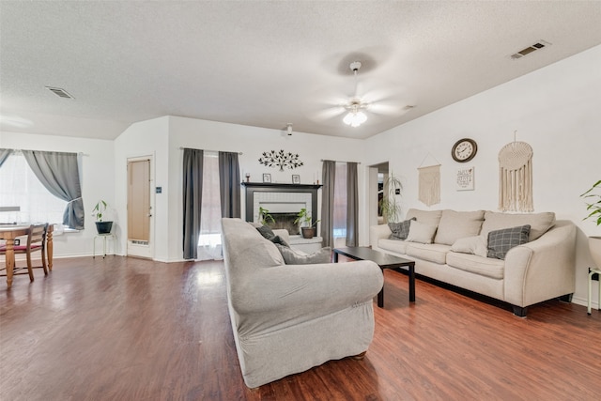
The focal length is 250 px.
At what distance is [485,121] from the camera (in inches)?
143

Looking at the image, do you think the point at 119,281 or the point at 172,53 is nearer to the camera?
the point at 172,53

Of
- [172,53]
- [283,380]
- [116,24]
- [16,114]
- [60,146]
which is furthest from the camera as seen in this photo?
[60,146]

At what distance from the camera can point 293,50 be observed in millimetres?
2602

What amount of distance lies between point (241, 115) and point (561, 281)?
493cm

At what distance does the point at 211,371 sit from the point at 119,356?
2.47 feet

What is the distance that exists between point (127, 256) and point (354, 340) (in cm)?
520

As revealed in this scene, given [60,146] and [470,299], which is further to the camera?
[60,146]

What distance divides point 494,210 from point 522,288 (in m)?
1.49

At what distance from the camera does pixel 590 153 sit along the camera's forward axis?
2656 mm

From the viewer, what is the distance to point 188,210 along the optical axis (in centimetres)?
477

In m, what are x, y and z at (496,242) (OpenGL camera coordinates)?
(2.23, -0.48, -2.85)

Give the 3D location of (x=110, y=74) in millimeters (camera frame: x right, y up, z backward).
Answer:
(-2357, 1560, -3102)

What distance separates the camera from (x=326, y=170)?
590 centimetres

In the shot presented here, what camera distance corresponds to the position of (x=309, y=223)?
5.62m

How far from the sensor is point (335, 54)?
2.68 m

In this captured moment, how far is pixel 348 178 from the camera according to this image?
6129 millimetres

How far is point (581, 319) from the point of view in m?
2.36

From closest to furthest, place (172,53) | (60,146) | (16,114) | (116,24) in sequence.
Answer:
(116,24) → (172,53) → (16,114) → (60,146)

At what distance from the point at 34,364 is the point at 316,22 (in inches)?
134

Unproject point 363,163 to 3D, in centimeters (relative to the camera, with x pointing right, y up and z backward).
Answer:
(161, 93, -635)

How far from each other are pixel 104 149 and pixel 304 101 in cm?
471

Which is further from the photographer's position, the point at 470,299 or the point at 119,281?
the point at 119,281
